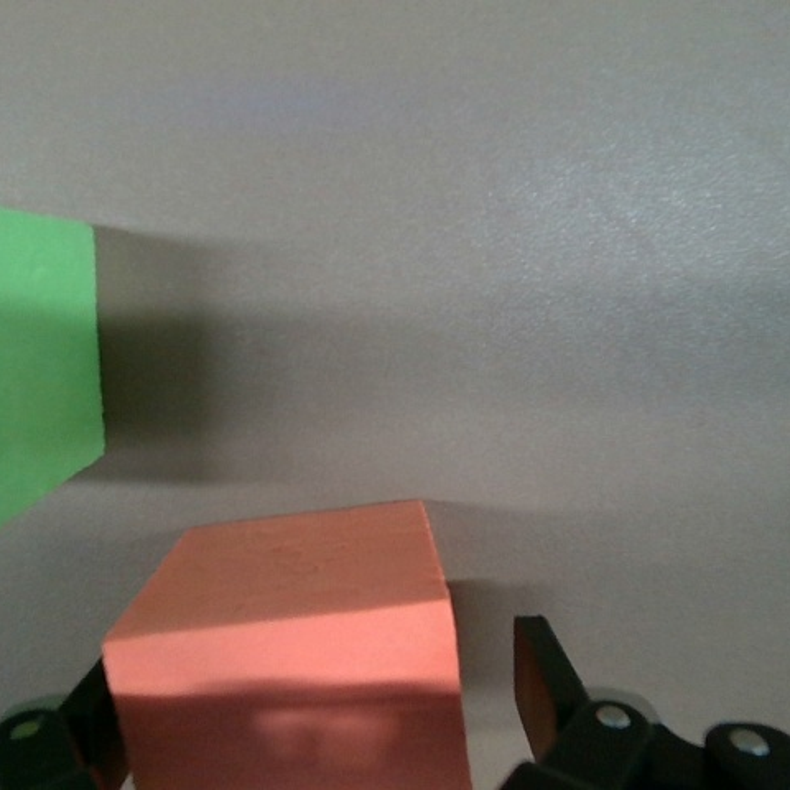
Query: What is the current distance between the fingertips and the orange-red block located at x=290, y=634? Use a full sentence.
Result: The gap between the jaw tips and the orange-red block located at x=290, y=634 is about 58 millimetres.
